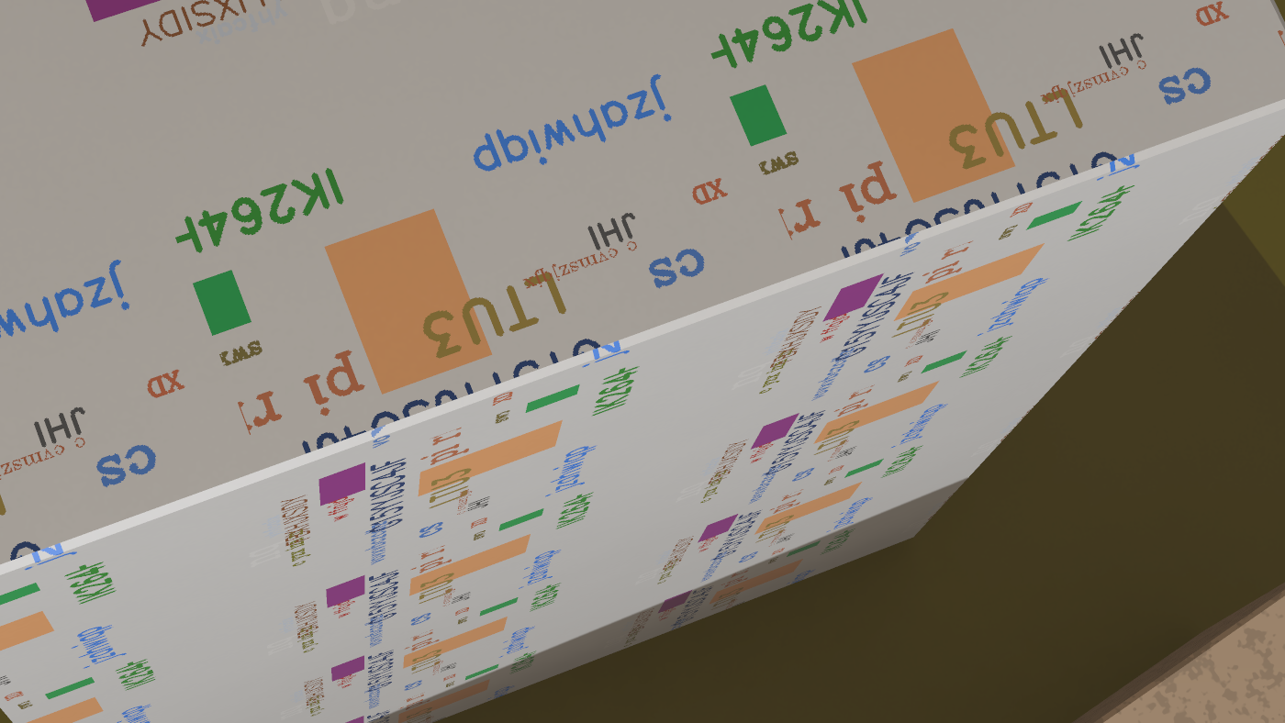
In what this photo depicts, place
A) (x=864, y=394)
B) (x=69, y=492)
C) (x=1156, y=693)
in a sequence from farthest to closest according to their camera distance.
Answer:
(x=1156, y=693)
(x=864, y=394)
(x=69, y=492)

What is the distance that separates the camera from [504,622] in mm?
413

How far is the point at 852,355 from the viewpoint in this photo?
32.5 cm

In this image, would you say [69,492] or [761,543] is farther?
[761,543]

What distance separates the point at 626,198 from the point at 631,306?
12mm

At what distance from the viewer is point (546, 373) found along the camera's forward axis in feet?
0.901

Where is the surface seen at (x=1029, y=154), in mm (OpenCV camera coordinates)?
(40, -22, 286)

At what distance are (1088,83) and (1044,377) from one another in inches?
4.39

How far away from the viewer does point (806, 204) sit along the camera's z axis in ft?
0.925

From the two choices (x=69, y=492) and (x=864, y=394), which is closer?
(x=69, y=492)

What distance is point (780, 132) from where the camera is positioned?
0.284 meters

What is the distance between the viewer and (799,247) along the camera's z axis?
0.280 metres

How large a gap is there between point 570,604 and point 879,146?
15.4cm

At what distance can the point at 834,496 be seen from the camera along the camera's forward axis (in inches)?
16.68

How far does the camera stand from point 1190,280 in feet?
1.731

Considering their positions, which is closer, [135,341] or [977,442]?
[135,341]

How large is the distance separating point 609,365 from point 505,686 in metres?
0.210

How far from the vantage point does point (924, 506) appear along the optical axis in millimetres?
474

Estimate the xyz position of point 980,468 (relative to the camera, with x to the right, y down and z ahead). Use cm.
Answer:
(6.4, 2.0, 51.3)

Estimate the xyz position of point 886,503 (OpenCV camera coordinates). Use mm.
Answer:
(40, 23, 452)

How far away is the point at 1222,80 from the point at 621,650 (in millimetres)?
232

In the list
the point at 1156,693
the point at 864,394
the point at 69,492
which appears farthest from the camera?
the point at 1156,693
